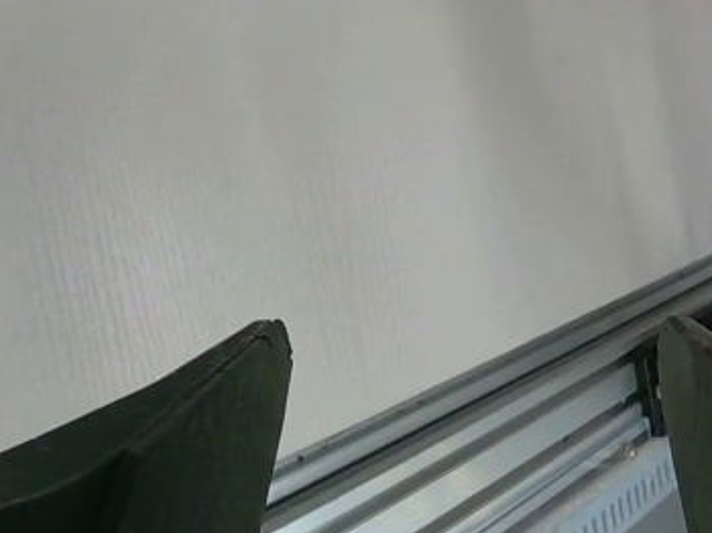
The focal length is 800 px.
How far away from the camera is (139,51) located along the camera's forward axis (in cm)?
33.7

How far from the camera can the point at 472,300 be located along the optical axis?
1.506 feet

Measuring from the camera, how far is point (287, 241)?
0.38 meters

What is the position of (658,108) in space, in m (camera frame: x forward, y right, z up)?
(0.593, 0.236, 0.123)

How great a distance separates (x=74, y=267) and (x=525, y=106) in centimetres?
29.3

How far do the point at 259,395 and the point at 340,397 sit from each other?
0.27 metres

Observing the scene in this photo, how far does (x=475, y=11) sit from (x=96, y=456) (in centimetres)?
42.2

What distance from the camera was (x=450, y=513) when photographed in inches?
17.59

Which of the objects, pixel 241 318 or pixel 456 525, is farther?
pixel 456 525

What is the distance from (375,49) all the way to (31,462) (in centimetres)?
35.6

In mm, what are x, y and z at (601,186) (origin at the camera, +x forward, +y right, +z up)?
(542, 173, 57)

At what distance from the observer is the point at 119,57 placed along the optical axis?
0.33 meters

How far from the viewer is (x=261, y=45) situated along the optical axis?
0.37m

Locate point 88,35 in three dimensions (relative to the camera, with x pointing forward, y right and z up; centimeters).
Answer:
(32.4, -10.4, 9.1)

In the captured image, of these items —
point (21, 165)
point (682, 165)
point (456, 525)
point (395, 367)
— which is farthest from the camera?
point (682, 165)

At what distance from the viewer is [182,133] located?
348mm

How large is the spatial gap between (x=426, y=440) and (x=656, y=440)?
23.2cm

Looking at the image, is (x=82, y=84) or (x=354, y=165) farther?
(x=354, y=165)

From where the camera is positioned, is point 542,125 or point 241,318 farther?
point 542,125

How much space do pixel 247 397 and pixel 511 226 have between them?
1.227 ft

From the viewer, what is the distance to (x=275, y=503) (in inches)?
15.17

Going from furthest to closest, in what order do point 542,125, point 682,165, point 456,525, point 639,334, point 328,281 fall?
point 682,165 > point 639,334 > point 542,125 > point 456,525 > point 328,281

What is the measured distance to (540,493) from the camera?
49.4 centimetres
